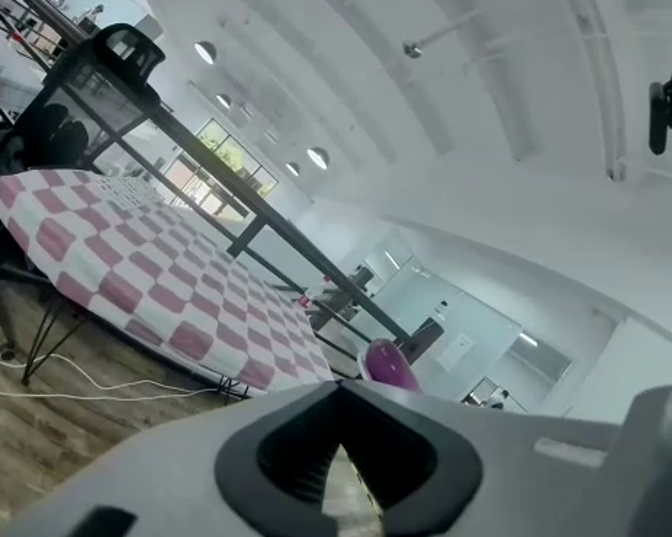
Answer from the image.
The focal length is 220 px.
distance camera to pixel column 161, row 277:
0.47 m
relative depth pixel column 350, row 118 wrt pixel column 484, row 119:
1.80 m
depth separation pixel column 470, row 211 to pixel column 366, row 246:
1.69 m
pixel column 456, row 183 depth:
2.99 m
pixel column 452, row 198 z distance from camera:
2.90 m
